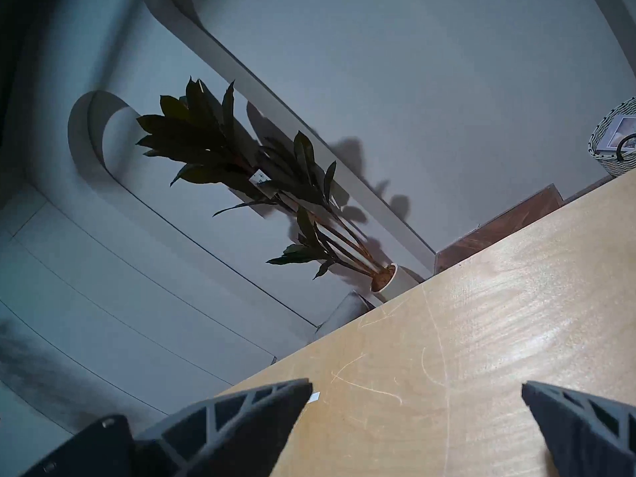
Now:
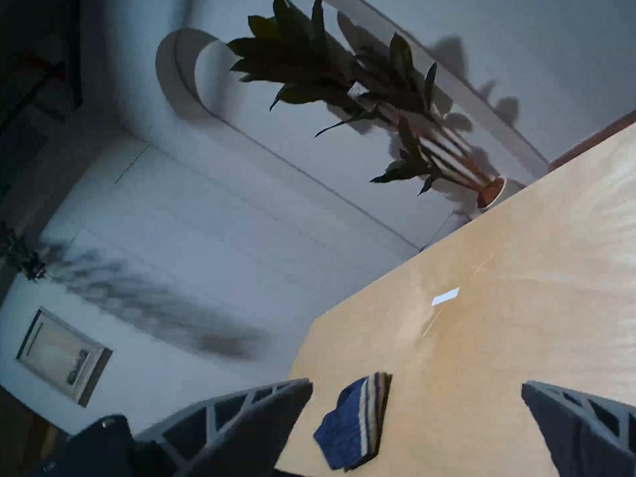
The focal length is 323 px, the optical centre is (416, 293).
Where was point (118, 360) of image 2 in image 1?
[3, 429]
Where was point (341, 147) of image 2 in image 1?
[240, 227]
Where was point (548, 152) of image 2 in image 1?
[435, 244]
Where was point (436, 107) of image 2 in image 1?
[334, 200]
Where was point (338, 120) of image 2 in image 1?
[239, 202]
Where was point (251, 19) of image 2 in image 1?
[163, 98]
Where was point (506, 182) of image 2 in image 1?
[397, 269]
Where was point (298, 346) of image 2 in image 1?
hidden
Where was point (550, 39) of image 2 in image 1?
[437, 148]
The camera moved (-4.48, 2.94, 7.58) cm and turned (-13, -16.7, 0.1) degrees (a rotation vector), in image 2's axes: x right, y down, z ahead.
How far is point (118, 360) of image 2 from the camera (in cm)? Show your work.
Same point in image 1: (3, 429)
Lens distortion: too large to triangulate
Depth ≈ 174.2 cm
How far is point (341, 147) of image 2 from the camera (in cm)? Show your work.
Same point in image 1: (240, 227)
Lens distortion: too large to triangulate
Depth ≈ 205.3 cm
